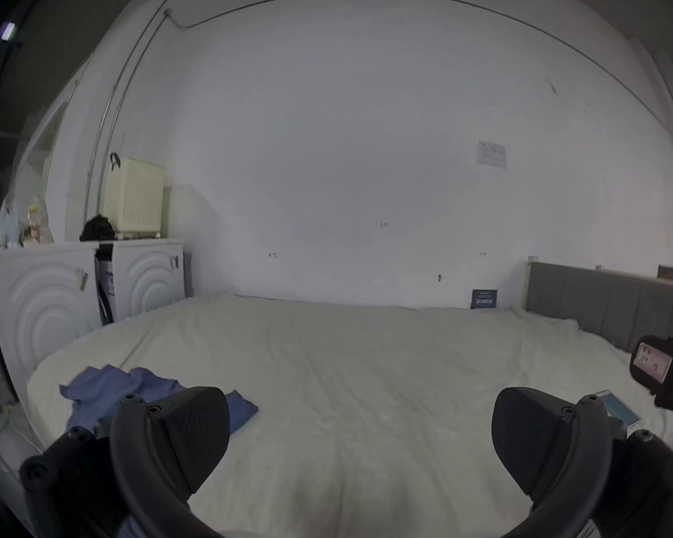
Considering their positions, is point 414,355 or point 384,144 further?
point 384,144

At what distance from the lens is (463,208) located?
1224 millimetres

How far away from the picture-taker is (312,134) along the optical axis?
1.294 m

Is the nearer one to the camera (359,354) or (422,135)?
(359,354)

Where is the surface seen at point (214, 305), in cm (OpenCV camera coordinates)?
(-61.6, 17.7, 109.3)

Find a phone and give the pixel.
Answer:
(618, 407)

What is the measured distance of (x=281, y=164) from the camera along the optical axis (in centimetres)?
133.5

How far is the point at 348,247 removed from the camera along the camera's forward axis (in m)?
1.329

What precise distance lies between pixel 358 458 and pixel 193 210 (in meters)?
1.688

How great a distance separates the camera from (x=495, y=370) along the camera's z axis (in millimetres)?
537

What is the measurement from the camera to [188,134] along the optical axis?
1404mm

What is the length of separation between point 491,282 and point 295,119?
61.98 inches

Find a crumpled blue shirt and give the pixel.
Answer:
[129, 389]

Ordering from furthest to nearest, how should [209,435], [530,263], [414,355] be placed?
[530,263]
[414,355]
[209,435]

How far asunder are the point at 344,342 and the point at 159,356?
59.1cm

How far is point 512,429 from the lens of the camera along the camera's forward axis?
0.180ft

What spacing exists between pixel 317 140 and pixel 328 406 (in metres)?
1.357

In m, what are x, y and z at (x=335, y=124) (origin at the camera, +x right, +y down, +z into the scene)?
(-0.022, -0.871, 1.270)

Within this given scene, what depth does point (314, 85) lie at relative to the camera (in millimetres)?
1255
